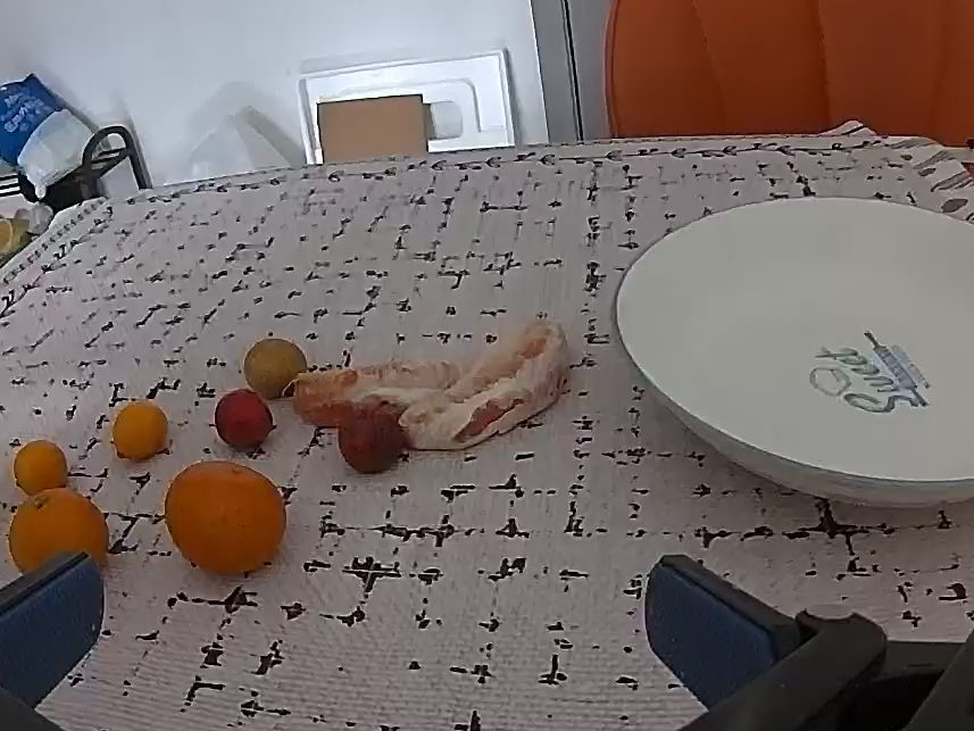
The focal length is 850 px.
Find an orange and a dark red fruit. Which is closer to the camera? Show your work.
Orange: at (222, 511), depth ≈ 27.6 cm
Dark red fruit: at (241, 418), depth ≈ 34.4 cm
Compare the depths: 27.6 < 34.4
Closer: orange
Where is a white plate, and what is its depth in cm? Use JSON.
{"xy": [866, 351], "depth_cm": 31.2}
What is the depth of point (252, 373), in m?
0.375
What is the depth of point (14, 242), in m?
2.013
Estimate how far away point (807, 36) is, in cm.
72.2
